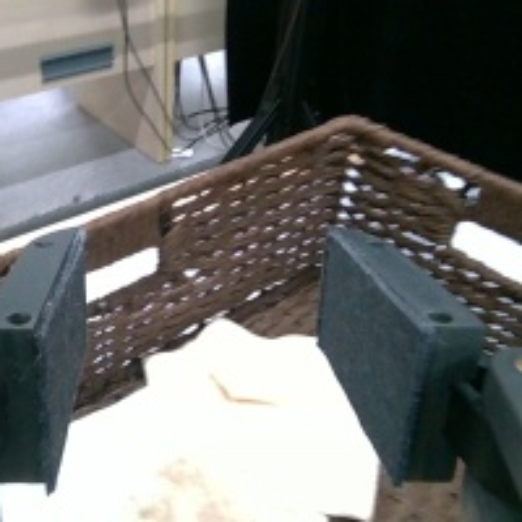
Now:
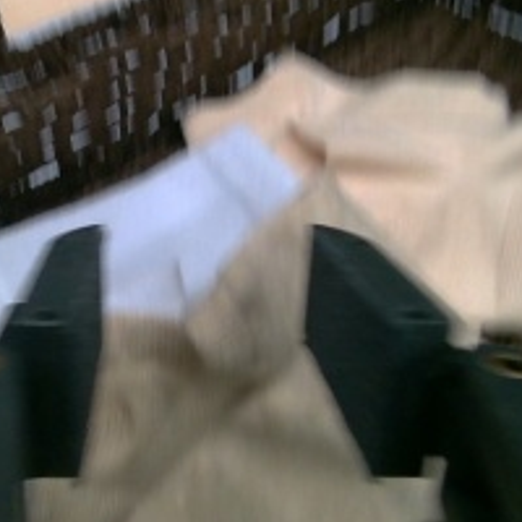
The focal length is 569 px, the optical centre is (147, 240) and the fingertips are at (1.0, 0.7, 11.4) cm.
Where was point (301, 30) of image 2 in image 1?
[228, 303]
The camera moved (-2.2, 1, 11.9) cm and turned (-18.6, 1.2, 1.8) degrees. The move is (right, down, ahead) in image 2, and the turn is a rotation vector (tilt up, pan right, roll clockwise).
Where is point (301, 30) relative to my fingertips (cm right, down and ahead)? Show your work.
In image 1: (228, 303)
Lens distortion: small
With the camera's turn undone = (228, 303) rotated by (18.6, -1.2, -1.8) degrees = (216, 114)
Disparity in x = 216 - 301 = -85 px
Pixels from centre = 216 - 147 = 69 px
Depth = (focal length * move right - pixels from centre * move ahead) / disparity = (569 * (-2.2) - 69 * 11.9) / (-85) = (-1251.8 - 821.1) / (-85) = -2072.9 / (-85) = 24.4 cm
Right of the camera = (x - centre x) * depth / focal length = (301 - 147) * 24.4 / 569 = 6.6 cm
Down from the camera = (y - centre y) * depth / focal length = (30 - 240) * 24.4 / 569 = -9.0 cm
Offset = (right, down, depth) - fingertips = (6.6, -9.0, 24.4) - (1.0, 0.7, 11.4) = (5.6, -9.7, 13.0) cm
Between the fingers? no
